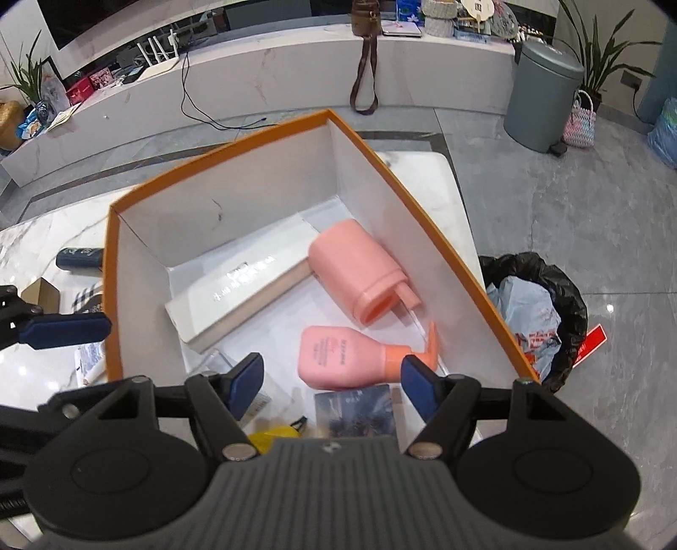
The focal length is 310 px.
depth at pixel (343, 163) (centimeters): 26.9
pixel (442, 36) vs pixel (207, 422) farther: pixel (442, 36)
pixel (571, 324) z distance from camera (centimeters): 38.9
pixel (282, 504) depth value (centimeters): 3.9
shallower of pixel (338, 471) and pixel (529, 259): pixel (338, 471)
spatial distance pixel (442, 36) to pixel (338, 471) (centimeters): 132.6
